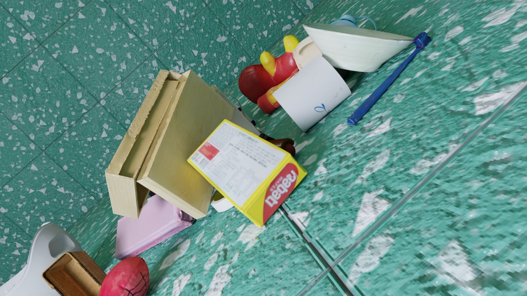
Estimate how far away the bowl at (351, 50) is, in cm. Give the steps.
Endpoints: (302, 24), (412, 42)
Physical size ≈ 18.0 cm
Size in the image = sqrt((412 - 302)^2 + (42 - 24)^2) = 111 px
Focal length ≈ 380 px
Depth = focal length * physical size / size in the image = 380 * 18.0 / 111 = 61.6 cm
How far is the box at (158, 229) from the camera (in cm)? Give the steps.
Endpoints: (114, 257), (189, 215)
Physical size ≈ 16.9 cm
Size in the image = sqrt((189 - 114)^2 + (257 - 215)^2) = 86 px
Depth = focal length * physical size / size in the image = 380 * 16.9 / 86 = 74.7 cm
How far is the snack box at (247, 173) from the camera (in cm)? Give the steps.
Endpoints: (210, 134), (284, 201)
Physical size ≈ 14.0 cm
Size in the image = sqrt((284 - 210)^2 + (201 - 134)^2) = 100 px
Depth = focal length * physical size / size in the image = 380 * 14.0 / 100 = 53.2 cm
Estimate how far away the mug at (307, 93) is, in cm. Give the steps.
Endpoints: (287, 114), (337, 71)
Physical size ≈ 11.0 cm
Size in the image = sqrt((337 - 287)^2 + (114 - 71)^2) = 66 px
Depth = focal length * physical size / size in the image = 380 * 11.0 / 66 = 63.3 cm
